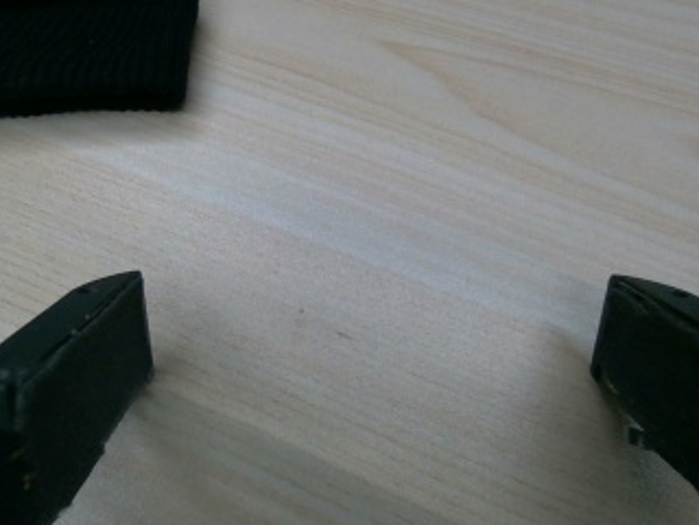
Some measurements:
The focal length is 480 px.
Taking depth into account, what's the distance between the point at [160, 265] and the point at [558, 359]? 91 mm
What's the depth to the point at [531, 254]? 113 mm
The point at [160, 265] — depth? 109 mm
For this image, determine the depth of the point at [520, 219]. 118 mm
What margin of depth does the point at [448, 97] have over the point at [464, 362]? 34 mm
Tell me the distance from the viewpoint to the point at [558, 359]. 102 mm
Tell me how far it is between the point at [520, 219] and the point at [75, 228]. 109 mm
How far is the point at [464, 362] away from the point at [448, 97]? 75 mm
